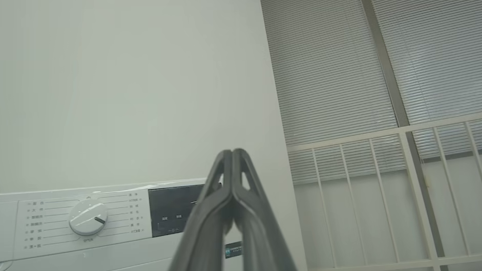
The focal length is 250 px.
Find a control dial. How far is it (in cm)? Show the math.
Position in the image: (87, 217)
Opposite edges: (87, 199), (87, 235)
Size in pixels = 235 - 199 = 36 px
Actual size ≈ 5.9 cm
Depth = focal length × actual size / size in pixels = 250 × 5.9 / 36 = 41.0 cm
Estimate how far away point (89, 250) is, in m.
0.397
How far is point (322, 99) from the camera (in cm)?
191.8
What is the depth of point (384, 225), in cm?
172.3
